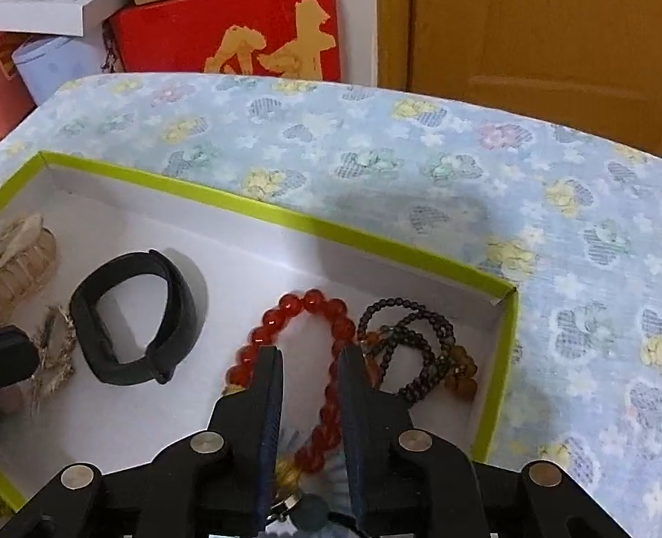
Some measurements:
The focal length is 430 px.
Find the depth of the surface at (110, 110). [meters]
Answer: approximately 0.300m
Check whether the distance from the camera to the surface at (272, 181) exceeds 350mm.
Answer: no
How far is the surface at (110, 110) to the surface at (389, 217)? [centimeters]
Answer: approximately 25.2cm
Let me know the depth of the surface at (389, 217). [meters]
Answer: approximately 0.210m
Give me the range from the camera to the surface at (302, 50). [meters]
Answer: approximately 0.669m
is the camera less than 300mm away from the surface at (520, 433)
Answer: yes
